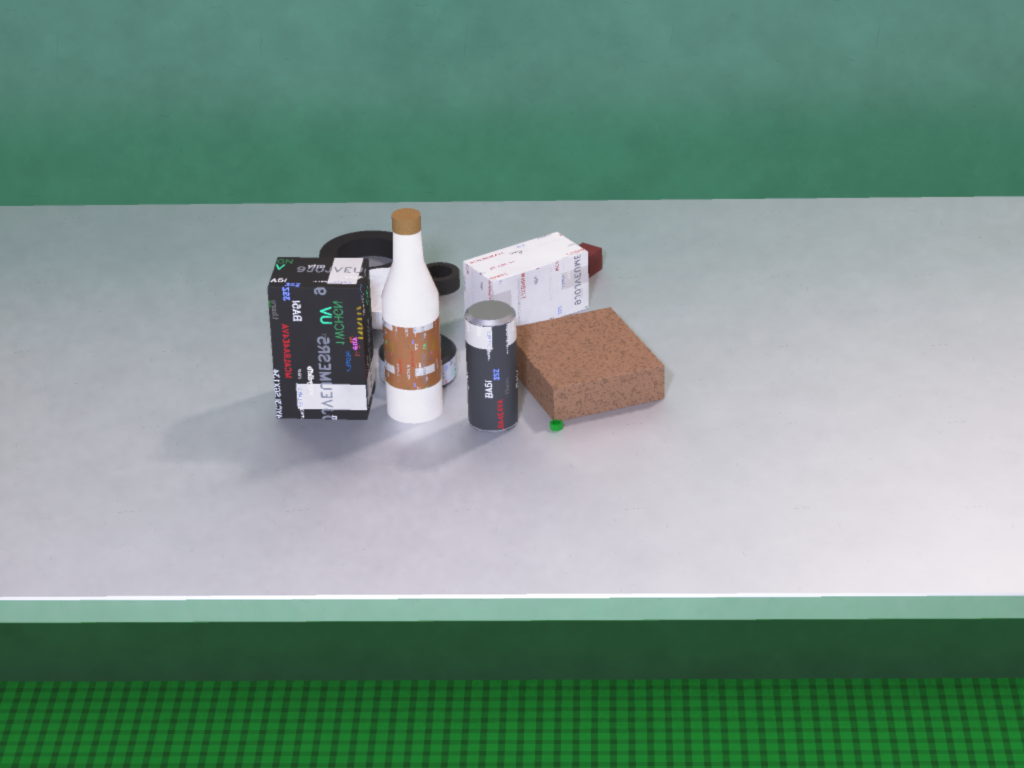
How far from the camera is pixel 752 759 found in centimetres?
388.8

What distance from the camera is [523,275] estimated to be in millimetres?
3196

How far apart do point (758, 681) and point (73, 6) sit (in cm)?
134.1

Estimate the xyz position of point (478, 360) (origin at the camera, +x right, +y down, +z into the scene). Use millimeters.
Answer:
(-35, -24, 2986)

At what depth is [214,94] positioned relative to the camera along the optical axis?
11.937ft

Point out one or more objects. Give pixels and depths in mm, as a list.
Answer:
- box (587, 365): 3066 mm

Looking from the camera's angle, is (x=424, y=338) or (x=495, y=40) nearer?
(x=424, y=338)

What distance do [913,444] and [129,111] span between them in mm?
1193

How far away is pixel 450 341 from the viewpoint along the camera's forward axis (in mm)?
3134

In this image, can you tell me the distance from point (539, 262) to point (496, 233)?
240 millimetres

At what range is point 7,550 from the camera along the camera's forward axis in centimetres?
284.8

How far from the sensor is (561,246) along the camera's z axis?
3.247m

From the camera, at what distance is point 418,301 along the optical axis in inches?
117.47

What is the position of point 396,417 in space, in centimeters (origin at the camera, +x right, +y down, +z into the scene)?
(-12.3, 3.6, 305.4)

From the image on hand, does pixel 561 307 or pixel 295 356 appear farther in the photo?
pixel 561 307

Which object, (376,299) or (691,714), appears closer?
(376,299)

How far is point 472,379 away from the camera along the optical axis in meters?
3.003

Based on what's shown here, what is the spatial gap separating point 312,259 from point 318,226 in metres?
0.435
